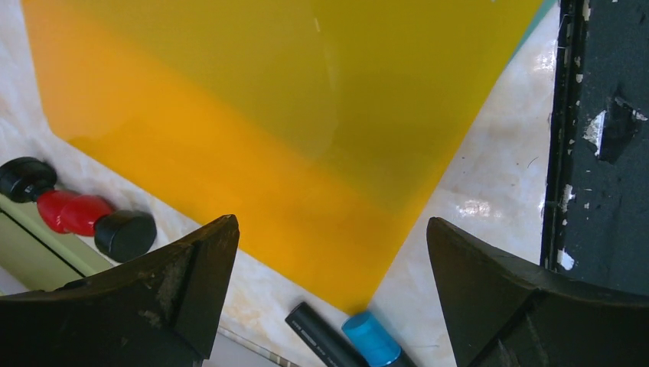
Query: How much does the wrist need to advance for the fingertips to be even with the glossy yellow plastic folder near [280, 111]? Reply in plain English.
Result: Along the gripper's pointing direction, the glossy yellow plastic folder near [280, 111] lies ahead of the fingertips by 2.8 in.
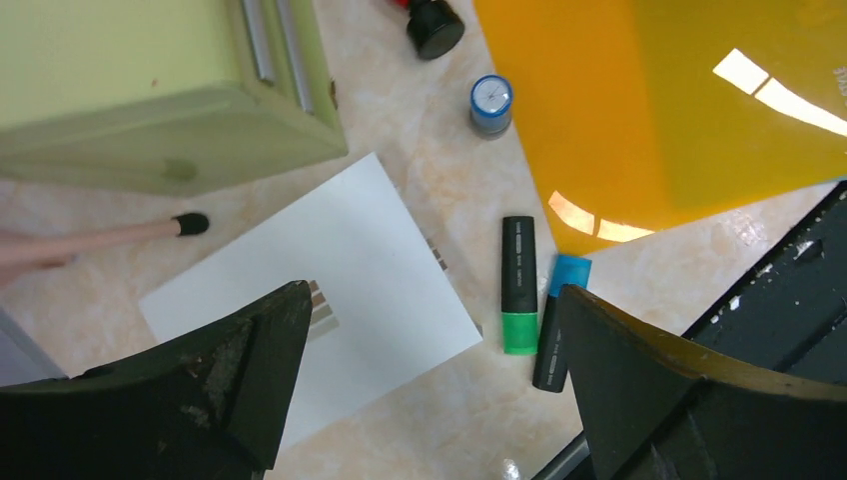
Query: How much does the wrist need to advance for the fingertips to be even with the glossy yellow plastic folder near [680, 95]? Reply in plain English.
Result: Along the gripper's pointing direction, the glossy yellow plastic folder near [680, 95] lies ahead of the fingertips by 8.2 in.
